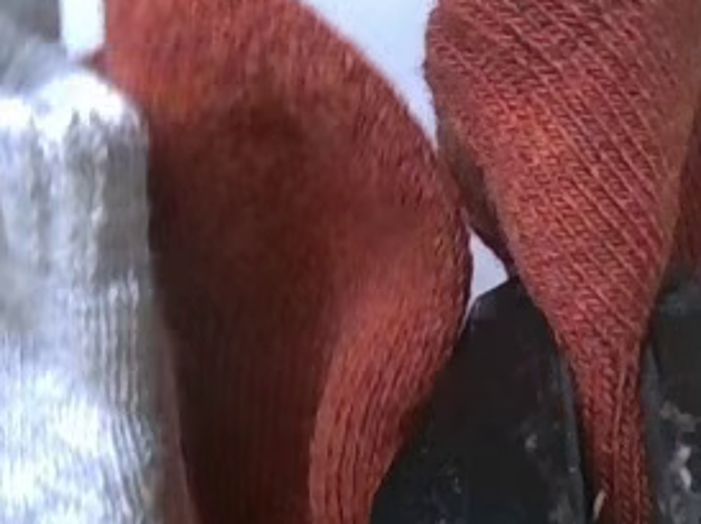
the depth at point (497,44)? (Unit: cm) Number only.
8.0
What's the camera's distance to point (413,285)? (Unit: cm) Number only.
8.1
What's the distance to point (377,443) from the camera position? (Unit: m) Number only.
0.079
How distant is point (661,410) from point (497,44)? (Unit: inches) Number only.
1.3
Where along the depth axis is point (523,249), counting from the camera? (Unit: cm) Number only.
8.0
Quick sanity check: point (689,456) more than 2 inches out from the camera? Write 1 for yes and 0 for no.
1
